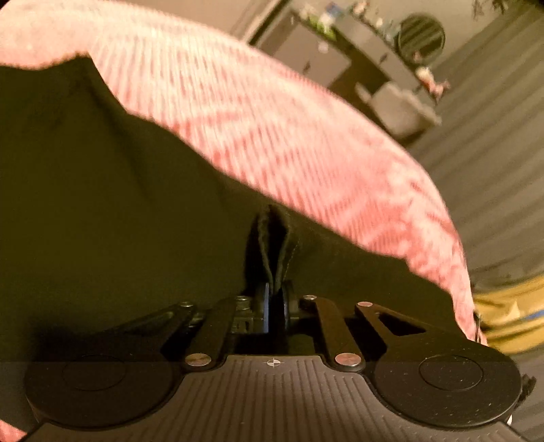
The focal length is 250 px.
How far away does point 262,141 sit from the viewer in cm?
25.7

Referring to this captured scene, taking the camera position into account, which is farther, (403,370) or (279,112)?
(279,112)

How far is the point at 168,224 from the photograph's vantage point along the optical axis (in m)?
0.148

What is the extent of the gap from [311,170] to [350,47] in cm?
163.6

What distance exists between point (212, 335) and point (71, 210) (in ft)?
0.361

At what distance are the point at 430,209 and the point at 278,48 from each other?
1.312 metres

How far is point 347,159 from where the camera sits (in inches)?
14.88

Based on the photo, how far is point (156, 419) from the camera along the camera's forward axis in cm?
3.9

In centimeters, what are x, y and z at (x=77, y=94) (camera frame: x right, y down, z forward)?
(-15.4, -10.9, 13.9)

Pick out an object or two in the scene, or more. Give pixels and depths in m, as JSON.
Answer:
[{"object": "pink ribbed blanket", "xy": [258, 122], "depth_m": 0.272}, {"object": "grey cabinet", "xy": [326, 58], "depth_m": 1.350}, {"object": "round black fan", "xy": [422, 34], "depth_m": 1.417}, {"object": "dark pants", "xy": [112, 204], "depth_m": 0.130}]

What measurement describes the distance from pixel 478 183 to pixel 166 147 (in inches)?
77.28

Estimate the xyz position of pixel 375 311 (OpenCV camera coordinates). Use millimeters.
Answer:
(39, 31, 88)

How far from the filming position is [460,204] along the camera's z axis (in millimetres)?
1456

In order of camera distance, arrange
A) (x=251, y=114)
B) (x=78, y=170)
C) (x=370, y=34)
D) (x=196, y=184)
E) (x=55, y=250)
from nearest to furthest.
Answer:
(x=55, y=250)
(x=78, y=170)
(x=196, y=184)
(x=251, y=114)
(x=370, y=34)

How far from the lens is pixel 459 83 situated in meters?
1.487

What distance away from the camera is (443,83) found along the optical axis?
161.2 cm

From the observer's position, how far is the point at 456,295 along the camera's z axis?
1.559 feet

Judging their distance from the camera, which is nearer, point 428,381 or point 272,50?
point 428,381
